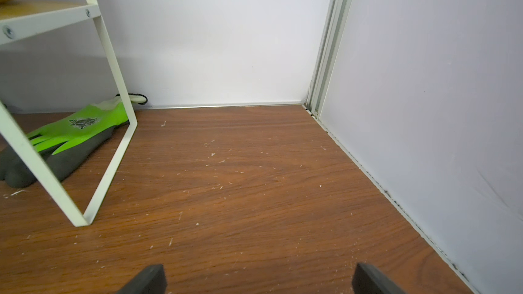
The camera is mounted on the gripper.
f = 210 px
Does the TCP fall short of the white shelf leg at column 12, row 137 after 30 mm along its heading?

yes

left/right distance from the fingertips to the white shelf leg at column 12, row 137

left: 181 mm

